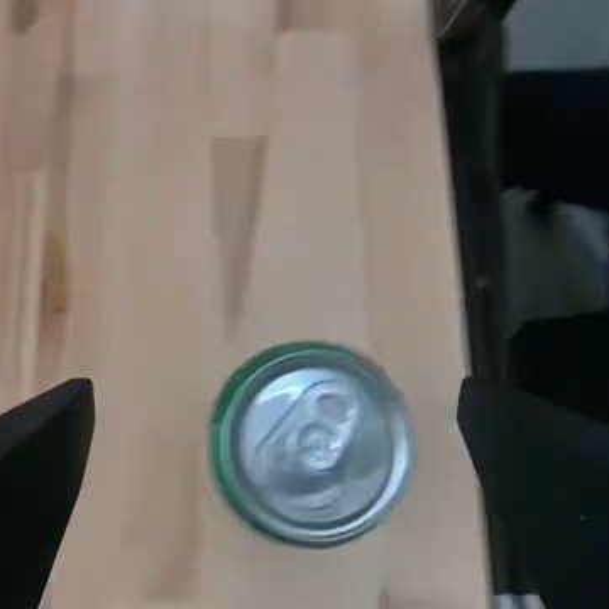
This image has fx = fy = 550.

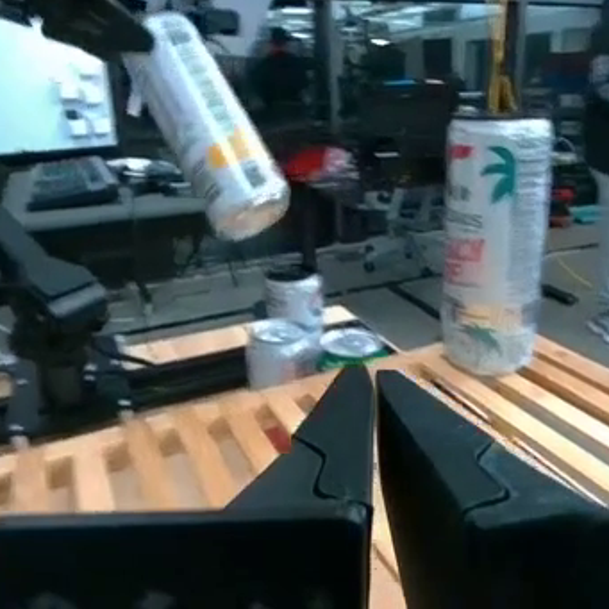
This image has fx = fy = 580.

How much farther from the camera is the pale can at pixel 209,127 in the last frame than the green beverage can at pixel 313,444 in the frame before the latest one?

23.2 cm.

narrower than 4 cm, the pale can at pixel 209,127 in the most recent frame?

No.

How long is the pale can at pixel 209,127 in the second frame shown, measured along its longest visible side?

About 17.2 cm.

